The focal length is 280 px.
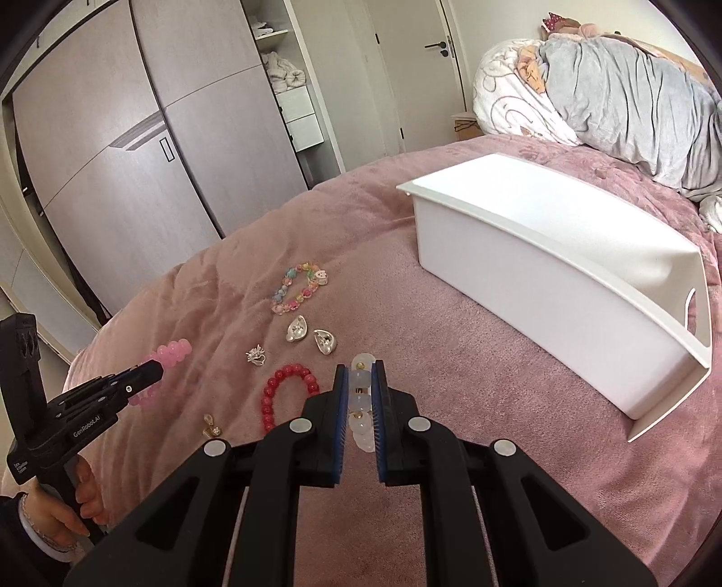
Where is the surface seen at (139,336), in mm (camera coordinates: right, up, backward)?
(-336, -54, -319)

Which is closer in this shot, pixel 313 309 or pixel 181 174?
pixel 313 309

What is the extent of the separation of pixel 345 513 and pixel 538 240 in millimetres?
219

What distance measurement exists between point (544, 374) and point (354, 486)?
16.8cm

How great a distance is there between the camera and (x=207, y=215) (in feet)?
4.33

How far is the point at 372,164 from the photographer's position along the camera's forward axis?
495mm

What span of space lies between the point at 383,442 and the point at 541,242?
0.15 m

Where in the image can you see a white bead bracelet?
(363, 407)

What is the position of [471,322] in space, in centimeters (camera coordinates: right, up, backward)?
(9.9, -2.0, -23.4)

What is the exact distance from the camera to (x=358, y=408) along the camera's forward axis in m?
0.11

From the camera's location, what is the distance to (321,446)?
0.07m

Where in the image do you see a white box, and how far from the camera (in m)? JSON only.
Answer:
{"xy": [564, 280], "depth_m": 0.145}

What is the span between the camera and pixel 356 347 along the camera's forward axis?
24.8 cm

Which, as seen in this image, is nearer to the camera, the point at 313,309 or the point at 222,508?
the point at 222,508

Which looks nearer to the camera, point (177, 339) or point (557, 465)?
point (557, 465)

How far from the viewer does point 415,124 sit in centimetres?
192.7

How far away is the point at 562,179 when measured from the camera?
0.750ft

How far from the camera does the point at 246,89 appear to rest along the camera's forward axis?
1.07 m

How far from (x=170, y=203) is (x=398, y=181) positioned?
1.34 meters
